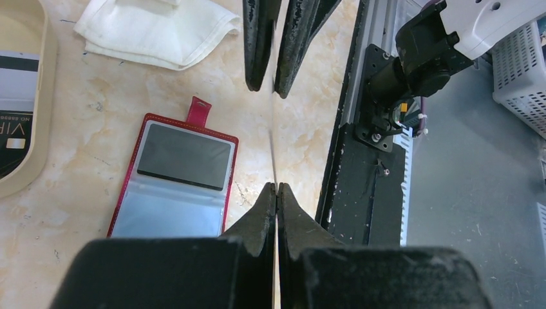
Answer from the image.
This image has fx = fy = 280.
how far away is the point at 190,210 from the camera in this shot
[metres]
0.276 m

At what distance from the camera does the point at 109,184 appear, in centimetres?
26.0 cm

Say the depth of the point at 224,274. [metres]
0.031 m

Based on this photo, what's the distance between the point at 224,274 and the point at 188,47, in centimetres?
34.3 cm

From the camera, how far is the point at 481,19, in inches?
11.3 in

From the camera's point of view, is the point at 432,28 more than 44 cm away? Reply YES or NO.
NO

